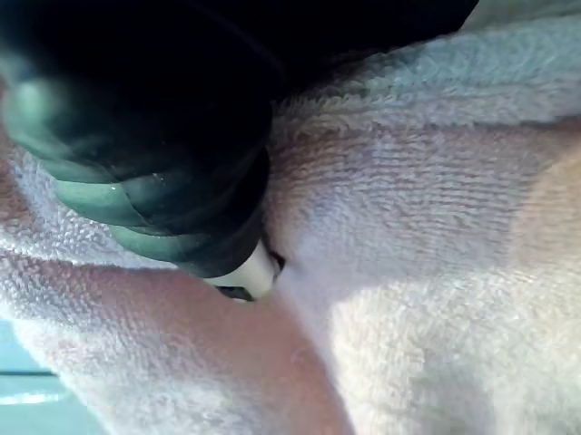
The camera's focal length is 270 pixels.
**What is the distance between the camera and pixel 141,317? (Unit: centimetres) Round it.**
9 centimetres

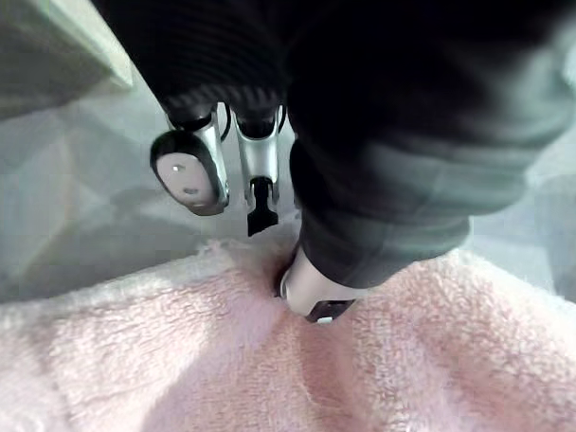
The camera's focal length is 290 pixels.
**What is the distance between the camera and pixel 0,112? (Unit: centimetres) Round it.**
16 centimetres

